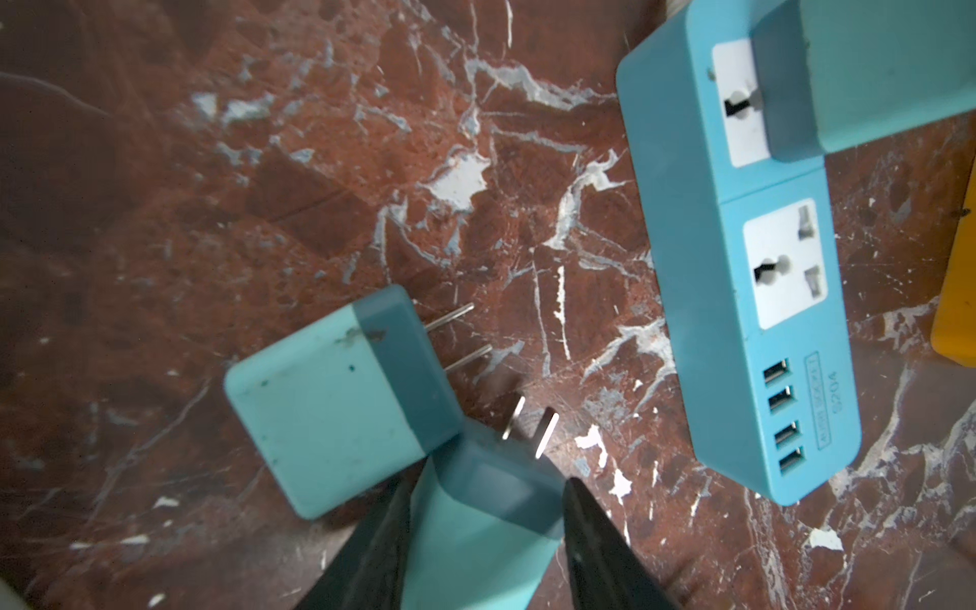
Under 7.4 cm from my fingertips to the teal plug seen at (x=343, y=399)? yes
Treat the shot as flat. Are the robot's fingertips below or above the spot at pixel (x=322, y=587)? above
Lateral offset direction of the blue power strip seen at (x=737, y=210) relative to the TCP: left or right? right
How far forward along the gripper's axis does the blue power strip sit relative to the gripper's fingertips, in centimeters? 4.5 cm
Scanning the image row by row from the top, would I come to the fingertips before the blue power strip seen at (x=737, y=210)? no
